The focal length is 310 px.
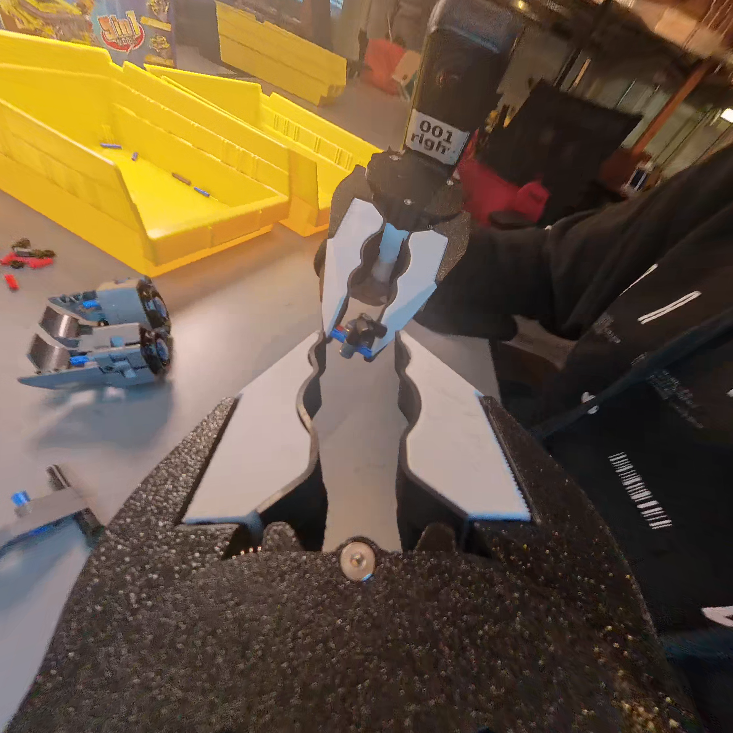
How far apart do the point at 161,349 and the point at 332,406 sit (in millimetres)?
133

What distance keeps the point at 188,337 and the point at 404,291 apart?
0.196 m

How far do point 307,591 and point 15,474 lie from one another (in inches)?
8.66

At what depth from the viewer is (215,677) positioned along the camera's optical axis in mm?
40

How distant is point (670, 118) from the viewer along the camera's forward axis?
451.9 cm

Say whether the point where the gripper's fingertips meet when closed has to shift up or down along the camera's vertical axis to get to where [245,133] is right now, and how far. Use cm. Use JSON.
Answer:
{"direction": "up", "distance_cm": 26.9}

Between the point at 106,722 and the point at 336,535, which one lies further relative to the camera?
the point at 336,535

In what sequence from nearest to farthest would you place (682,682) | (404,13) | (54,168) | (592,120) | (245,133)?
(682,682), (54,168), (245,133), (592,120), (404,13)

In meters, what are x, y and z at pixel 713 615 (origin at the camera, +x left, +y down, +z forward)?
(-0.157, 0.113, 0.139)

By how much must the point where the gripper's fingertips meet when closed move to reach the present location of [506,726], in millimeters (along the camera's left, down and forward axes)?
(-17, 58, -116)

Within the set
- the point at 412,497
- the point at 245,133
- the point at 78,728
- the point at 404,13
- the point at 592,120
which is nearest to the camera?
the point at 78,728

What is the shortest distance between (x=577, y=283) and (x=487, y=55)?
0.880 ft

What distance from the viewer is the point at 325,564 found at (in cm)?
5.2

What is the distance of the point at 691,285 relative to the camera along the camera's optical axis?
0.698 feet

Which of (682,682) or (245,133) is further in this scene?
(245,133)

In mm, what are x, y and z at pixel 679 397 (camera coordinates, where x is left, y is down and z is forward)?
(-192, 19, 189)

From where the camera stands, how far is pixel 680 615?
0.484 feet

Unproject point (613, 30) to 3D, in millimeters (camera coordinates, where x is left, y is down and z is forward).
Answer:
(-3276, -4450, 4075)

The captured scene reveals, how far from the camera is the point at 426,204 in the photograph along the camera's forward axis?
20.8cm

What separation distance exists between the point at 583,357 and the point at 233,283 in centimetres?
34.6

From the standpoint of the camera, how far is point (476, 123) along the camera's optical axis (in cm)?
18.8

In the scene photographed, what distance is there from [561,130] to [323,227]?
113.3 centimetres

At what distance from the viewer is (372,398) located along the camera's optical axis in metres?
0.285

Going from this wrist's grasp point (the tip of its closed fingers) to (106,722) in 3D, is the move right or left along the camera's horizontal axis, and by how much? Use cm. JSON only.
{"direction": "left", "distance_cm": 3.1}

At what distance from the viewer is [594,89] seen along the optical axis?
14.424ft

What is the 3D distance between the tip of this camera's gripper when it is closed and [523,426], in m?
0.205

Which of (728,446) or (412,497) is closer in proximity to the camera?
(412,497)
